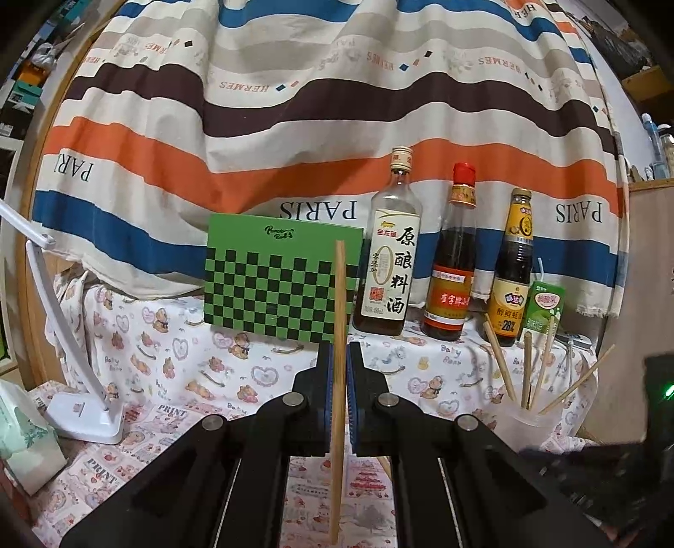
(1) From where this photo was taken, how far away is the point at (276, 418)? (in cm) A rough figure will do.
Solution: 7 cm
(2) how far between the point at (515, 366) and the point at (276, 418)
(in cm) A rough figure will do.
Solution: 39 cm
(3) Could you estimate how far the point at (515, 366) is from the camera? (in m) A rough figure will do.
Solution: 0.31 m
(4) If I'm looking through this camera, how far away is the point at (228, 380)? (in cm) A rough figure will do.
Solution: 32 cm
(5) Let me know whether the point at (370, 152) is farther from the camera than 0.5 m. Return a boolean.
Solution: false
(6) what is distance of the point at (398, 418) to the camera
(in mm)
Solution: 68 mm
